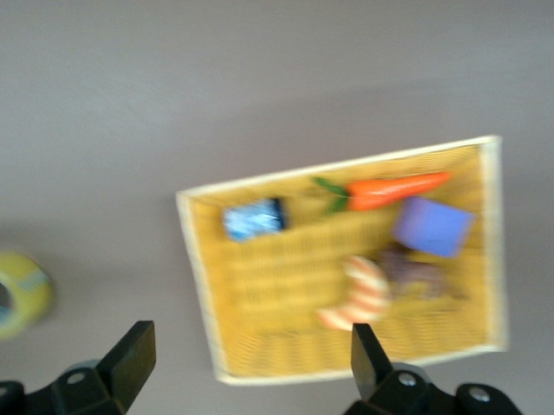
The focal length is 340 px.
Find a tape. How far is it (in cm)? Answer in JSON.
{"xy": [22, 293], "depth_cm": 45.9}
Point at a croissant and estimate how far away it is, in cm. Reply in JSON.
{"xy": [363, 293], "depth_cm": 47.3}
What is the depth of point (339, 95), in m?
0.452
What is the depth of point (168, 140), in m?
0.464
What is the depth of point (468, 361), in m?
0.531
